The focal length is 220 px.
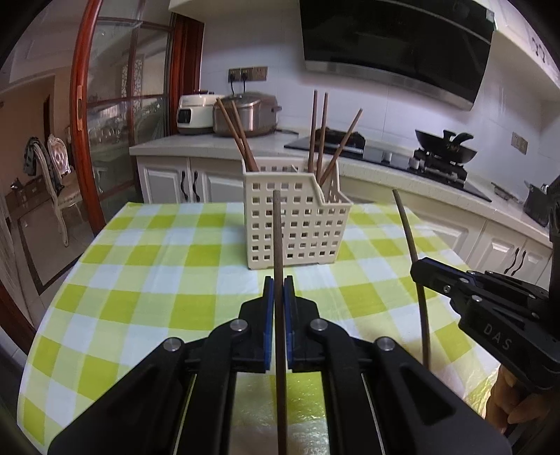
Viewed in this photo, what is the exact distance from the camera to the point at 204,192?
0.810m

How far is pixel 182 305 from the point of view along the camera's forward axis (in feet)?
0.803

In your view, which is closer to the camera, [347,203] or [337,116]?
[347,203]

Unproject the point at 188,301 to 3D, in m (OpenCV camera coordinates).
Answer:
(-0.118, 0.092, 0.252)

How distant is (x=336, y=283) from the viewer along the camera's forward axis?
30.1 cm

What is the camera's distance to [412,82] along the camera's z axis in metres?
0.703

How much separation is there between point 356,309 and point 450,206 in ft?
1.716

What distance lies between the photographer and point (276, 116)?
952mm

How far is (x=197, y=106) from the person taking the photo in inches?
35.44

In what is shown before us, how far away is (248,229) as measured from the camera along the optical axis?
0.900 feet

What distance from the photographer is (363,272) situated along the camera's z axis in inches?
12.79

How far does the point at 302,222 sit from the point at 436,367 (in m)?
0.267

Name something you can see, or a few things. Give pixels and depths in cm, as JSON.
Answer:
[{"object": "checked tablecloth", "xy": [147, 266], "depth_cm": 29.7}, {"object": "basket", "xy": [298, 224], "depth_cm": 28.4}]

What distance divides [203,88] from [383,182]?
4.168 ft

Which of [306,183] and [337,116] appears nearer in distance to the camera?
[306,183]

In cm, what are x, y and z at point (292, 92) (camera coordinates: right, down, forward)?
(7.3, -75.6, 101.6)

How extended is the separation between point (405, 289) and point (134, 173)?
1383 mm

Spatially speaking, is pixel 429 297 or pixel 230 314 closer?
pixel 230 314
